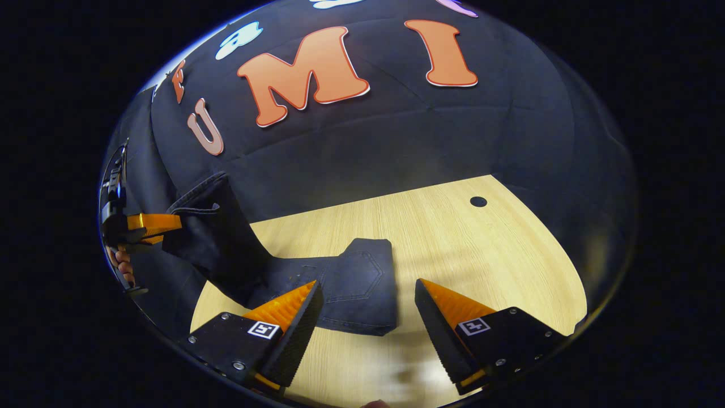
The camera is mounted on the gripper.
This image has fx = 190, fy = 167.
i need the depth for the jeans @ x=357, y=280
a: 294 mm b: 1105 mm c: 570 mm
Answer: a
How far does the cloth wall @ x=396, y=135 lie from the point of view of this shot?
a: 493 mm b: 794 mm c: 306 mm d: 190 mm
Answer: a
Roughly how much farther back than point x=405, y=284 is point x=434, y=182?
a: 263 mm b: 549 mm
Answer: a
